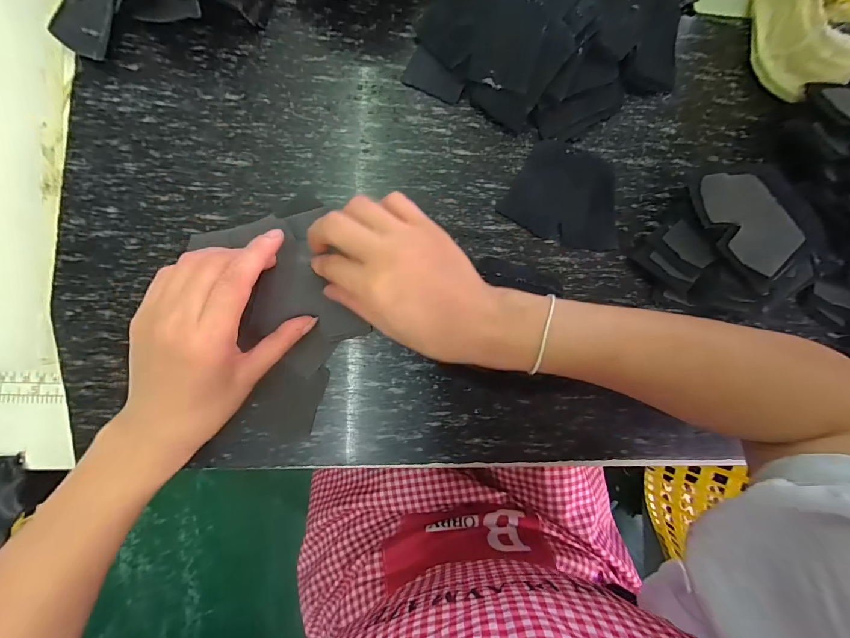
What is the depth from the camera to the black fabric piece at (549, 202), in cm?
30.6
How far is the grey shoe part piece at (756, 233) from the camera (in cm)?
27.7
